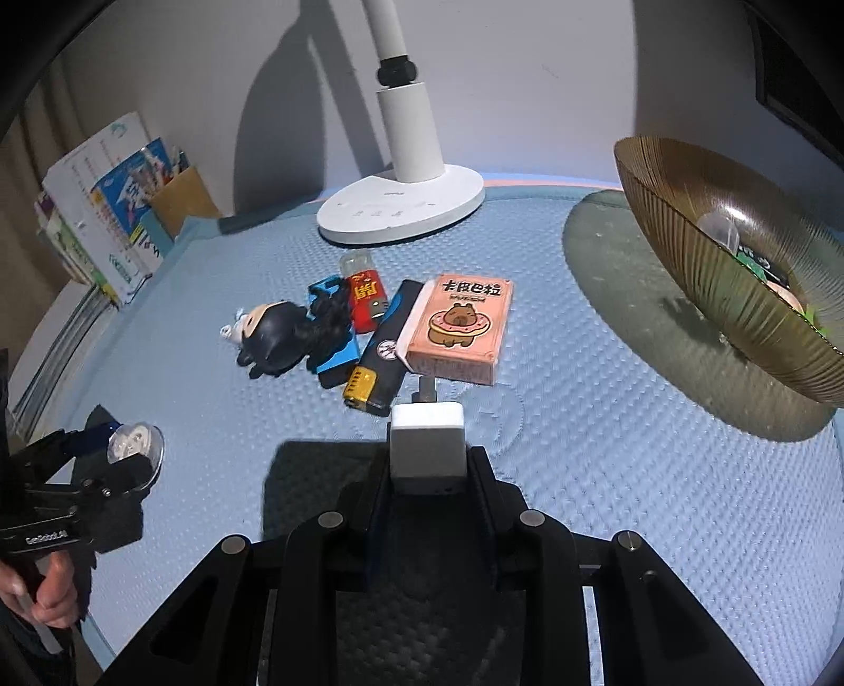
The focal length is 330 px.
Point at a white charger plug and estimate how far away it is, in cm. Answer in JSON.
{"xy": [428, 449], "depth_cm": 10.8}
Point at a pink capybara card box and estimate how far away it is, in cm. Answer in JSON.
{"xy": [459, 327], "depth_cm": 14.3}
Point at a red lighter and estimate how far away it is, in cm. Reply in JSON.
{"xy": [367, 296], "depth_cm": 18.3}
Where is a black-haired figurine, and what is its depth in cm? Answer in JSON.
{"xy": [275, 338], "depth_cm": 15.1}
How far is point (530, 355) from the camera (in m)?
0.15
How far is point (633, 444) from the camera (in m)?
0.11
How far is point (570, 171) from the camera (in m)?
0.28
